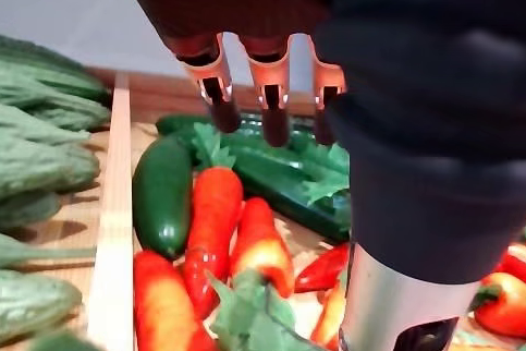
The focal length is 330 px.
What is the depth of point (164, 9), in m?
0.086
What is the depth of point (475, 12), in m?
0.043
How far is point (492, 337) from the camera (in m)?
0.246
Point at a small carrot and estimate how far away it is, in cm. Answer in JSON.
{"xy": [217, 195], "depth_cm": 25.5}
